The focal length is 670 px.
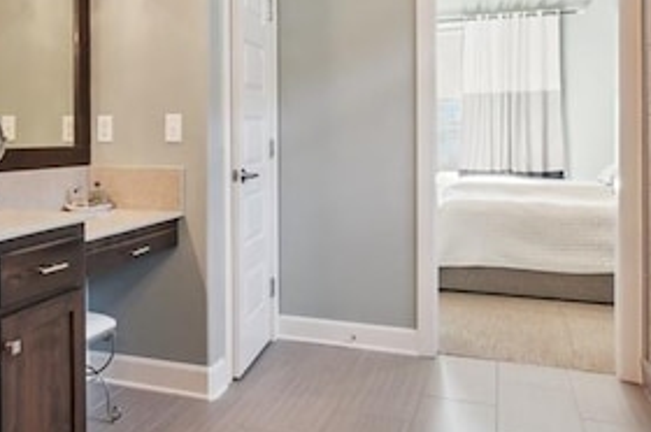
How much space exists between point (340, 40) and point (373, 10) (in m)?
0.23

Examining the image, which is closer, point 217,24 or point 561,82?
point 217,24

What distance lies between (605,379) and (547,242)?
1521 mm

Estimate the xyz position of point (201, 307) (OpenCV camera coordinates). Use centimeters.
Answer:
(-56, 40, 290)

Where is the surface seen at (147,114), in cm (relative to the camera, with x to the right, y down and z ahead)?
(-81, -46, 288)

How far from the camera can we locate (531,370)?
3537 mm

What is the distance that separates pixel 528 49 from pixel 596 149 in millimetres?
1268

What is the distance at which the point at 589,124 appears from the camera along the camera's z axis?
763 cm

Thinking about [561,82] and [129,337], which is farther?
[561,82]

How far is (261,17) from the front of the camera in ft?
11.2

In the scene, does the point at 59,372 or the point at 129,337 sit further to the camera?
the point at 129,337

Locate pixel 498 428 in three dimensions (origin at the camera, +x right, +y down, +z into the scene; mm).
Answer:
(645, 824, 2840)

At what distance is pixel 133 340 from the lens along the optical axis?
9.84 feet

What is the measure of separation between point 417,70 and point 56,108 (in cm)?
186

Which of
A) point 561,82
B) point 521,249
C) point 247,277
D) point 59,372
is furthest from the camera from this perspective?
point 561,82

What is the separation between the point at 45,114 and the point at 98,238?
2.39 feet

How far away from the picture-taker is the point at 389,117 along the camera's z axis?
3632mm

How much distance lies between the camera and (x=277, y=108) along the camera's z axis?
3.73 meters

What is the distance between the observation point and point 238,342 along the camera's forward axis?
10.4 feet

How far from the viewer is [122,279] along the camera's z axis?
9.80 feet

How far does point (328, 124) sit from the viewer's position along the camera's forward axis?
3.70m

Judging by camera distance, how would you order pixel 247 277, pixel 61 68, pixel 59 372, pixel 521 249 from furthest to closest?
pixel 521 249
pixel 247 277
pixel 61 68
pixel 59 372

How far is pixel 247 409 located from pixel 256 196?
109 cm
